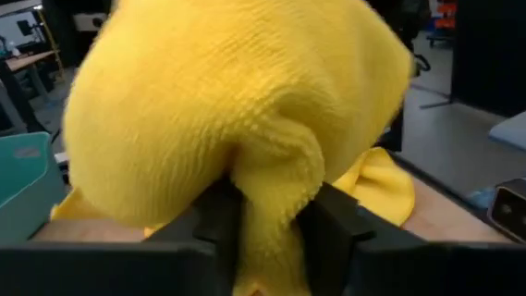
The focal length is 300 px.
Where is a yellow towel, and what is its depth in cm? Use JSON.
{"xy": [241, 80], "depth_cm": 7.7}
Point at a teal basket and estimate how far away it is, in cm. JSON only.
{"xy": [3, 189], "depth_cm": 55.0}
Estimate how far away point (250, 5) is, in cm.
8.1
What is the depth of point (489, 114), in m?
1.988
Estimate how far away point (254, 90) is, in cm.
7.5
